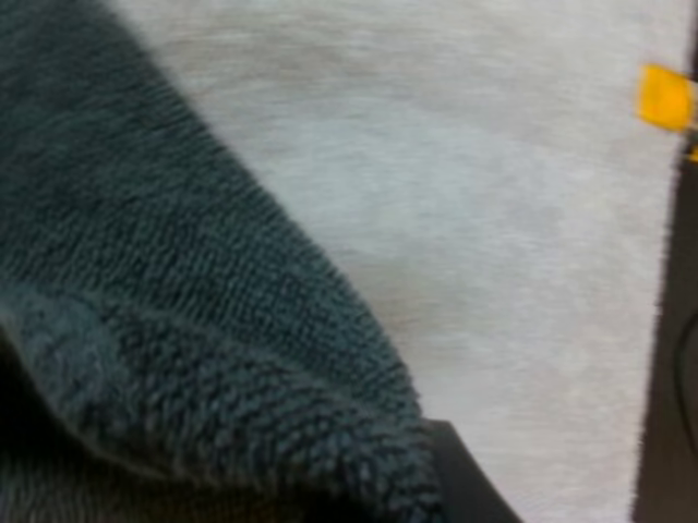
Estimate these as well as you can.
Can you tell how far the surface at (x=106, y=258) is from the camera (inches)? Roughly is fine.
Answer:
6
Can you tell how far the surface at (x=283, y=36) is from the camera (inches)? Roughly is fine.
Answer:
8
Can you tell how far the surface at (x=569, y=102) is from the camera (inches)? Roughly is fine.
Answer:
11
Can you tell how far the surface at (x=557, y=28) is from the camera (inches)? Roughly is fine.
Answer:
11
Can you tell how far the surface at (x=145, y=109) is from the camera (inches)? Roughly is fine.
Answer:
6
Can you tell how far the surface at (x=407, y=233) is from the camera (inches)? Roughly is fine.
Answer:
10
